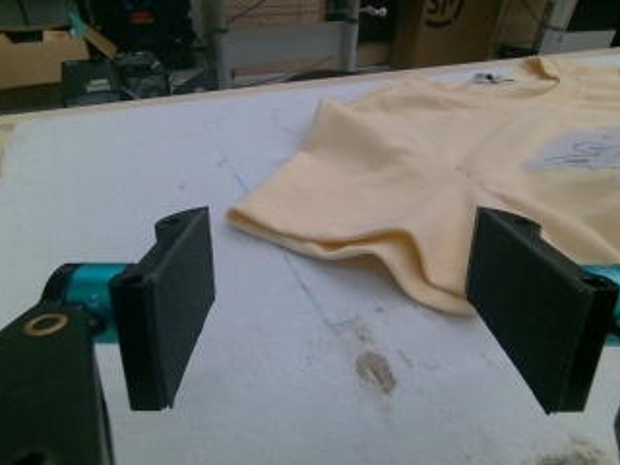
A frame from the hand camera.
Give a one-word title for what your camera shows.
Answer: Shirt
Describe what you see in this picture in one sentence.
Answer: A pale yellow shirt lies on a stained white table between two black gripper fingers, with cardboard boxes and other clutter in the background.
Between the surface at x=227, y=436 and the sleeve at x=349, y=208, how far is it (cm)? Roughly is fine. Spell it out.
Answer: Thirteen centimetres
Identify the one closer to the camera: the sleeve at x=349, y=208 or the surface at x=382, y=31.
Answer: The sleeve at x=349, y=208
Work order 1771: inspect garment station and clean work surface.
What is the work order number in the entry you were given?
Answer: The work order number is 1771.
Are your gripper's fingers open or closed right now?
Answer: Open, holding nothing
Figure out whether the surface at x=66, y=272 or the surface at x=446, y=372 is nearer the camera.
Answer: The surface at x=66, y=272
